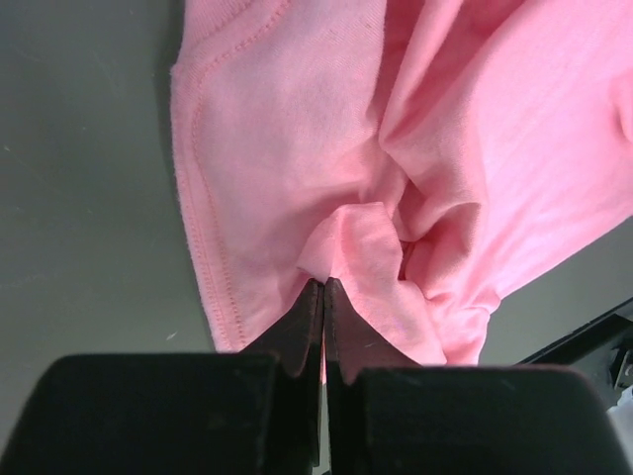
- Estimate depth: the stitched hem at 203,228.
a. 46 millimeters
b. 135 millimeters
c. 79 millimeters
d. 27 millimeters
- b
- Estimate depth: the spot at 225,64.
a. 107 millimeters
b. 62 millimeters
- a
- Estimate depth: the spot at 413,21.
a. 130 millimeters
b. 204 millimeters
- a
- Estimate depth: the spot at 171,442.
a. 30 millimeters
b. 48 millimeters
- a
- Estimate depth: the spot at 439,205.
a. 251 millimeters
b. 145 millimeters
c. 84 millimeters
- b
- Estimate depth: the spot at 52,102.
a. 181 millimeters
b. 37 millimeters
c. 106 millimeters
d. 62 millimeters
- c
